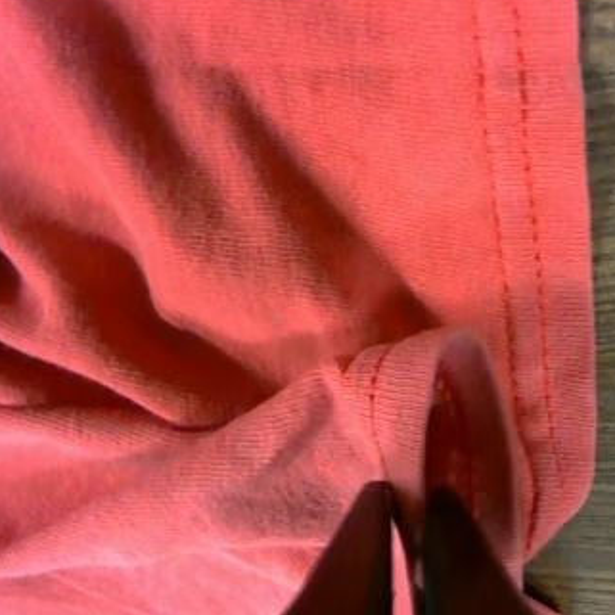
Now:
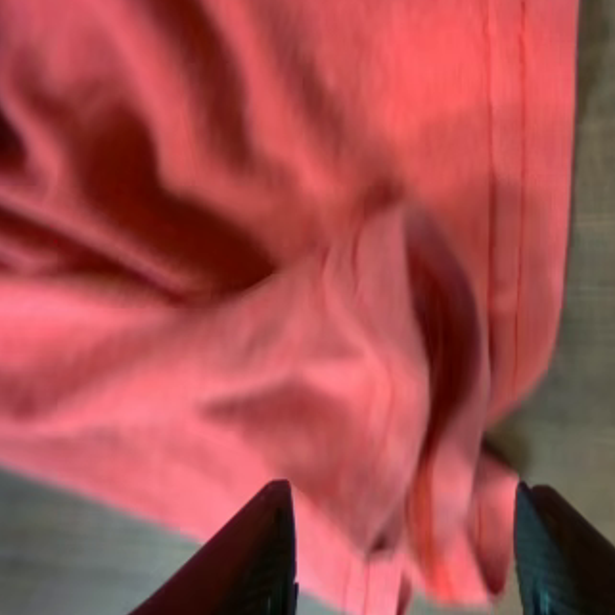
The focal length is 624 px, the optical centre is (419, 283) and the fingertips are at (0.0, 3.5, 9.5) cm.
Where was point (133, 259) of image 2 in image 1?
[125, 389]
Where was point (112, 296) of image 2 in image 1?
[104, 427]
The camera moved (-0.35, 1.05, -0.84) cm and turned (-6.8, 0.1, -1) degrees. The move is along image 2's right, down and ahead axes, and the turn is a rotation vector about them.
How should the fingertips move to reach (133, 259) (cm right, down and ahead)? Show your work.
Match in image 1: (125, 389)
Lens distortion: small
Without the rotation = (125, 389) rotated by (6.8, -0.1, 1) degrees = (126, 309)
Parallax in y = 309 - 259 = 50 px
Pixels from centre = 309 - 283 = 26 px
Depth = (focal length · move down - pixels from centre · move ahead) / parallax = (624 · 1.05 - 26 · (-0.84)) / 50 = (655.2 - (-21.84)) / 50 = 677.04 / 50 = 13.5 cm
Right of the camera = (x - centre x) · depth / focal length = (133 - 419) · 13.5 / 624 = -6.2 cm
Down from the camera = (y - centre y) · depth / focal length = (259 - 283) · 13.5 / 624 = -0.5 cm
Offset = (right, down, depth) - fingertips = (-6.2, -0.5, 13.5) - (0.0, 3.5, 9.5) = (-6.2, -4.0, 4.0) cm
Between the fingers? no
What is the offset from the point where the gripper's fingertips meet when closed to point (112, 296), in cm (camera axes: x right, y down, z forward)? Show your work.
Match in image 1: (104, 427)
Lens distortion: small
Without the rotation = (104, 427) rotated by (6.8, -0.1, 1) degrees = (107, 345)
Parallax in y = 345 - 296 = 49 px
Pixels from centre = 345 - 283 = 62 px
Depth = (focal length · move down - pixels from centre · move ahead) / parallax = (624 · 1.05 - 62 · (-0.84)) / 49 = (655.2 - (-52.08)) / 49 = 707.28 / 49 = 14.4 cm
Right of the camera = (x - centre x) · depth / focal length = (112 - 419) · 14.4 / 624 = -7.1 cm
Down from the camera = (y - centre y) · depth / focal length = (296 - 283) · 14.4 / 624 = 0.3 cm
Offset = (right, down, depth) - fingertips = (-7.1, 0.3, 14.4) - (0.0, 3.5, 9.5) = (-7.1, -3.2, 4.9) cm
Between the fingers? no
